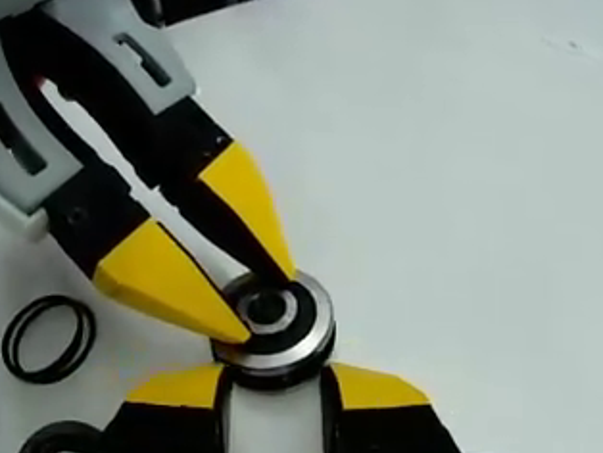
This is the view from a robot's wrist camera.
What's the 3D distance the point at x=312, y=229 to the point at x=557, y=22 in metres? Round it. Just the number.
Answer:
0.44
Determine whether the point at x=144, y=112 is positioned at a distance of less than 0.05 m from the camera. Write 1 for yes and 0 for no.
Answer:
0
How far is the point at x=465, y=50 beyond the point at x=35, y=187 as seen from the camera in metres? Round it. Just the number.
Answer:
0.23
Does the point at x=386, y=146 or the point at x=557, y=22 sit farther from the camera?
Answer:
point at x=557, y=22
Looking at this photo, what's the depth of the point at x=582, y=35 in metres? Round it. Just the number.
Answer:
0.34
Range to the point at x=312, y=229 in metres? Round it. Just the number.
Answer:
0.19
